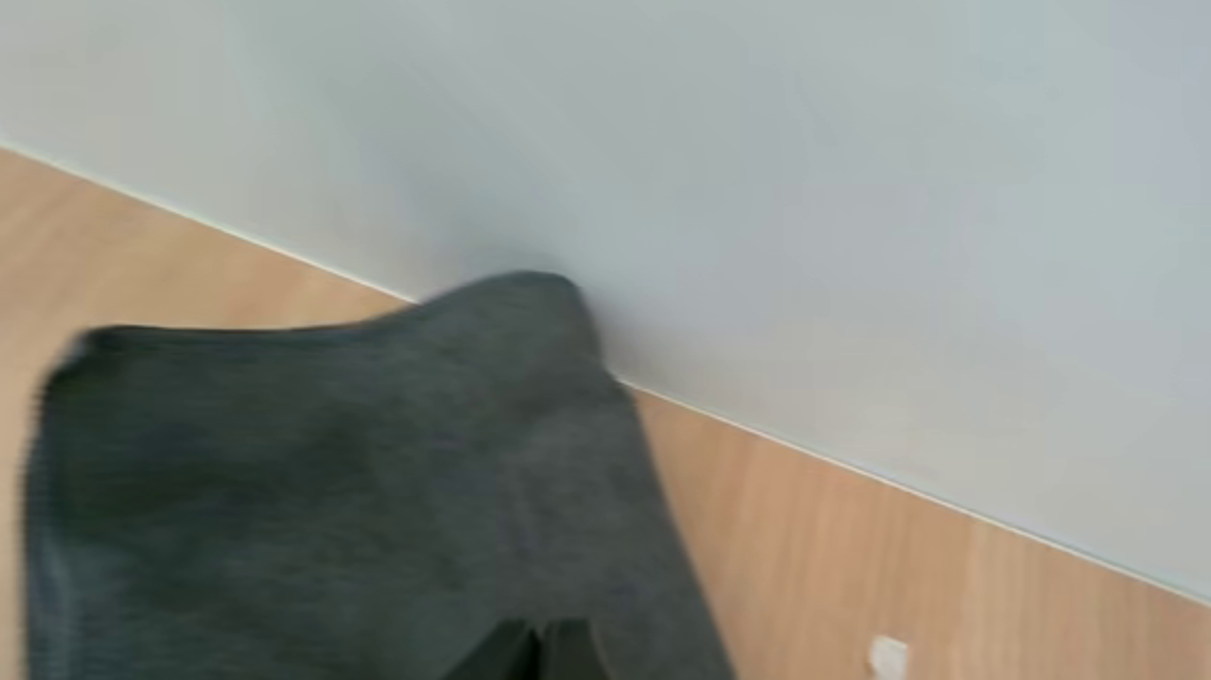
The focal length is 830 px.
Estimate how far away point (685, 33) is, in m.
0.199
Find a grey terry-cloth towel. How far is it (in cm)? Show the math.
Location: (283, 524)
Edges: (28, 600), (678, 546)
Span in pixels = sqrt((678 - 28)^2 + (600 - 546)^2) = 652 px
Physical span: about 18.5 cm
Distance from the camera = focal length * physical span / span in pixels = 830 * 18.5 / 652 = 23.6 cm
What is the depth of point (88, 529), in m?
0.238
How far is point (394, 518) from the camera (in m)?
0.241
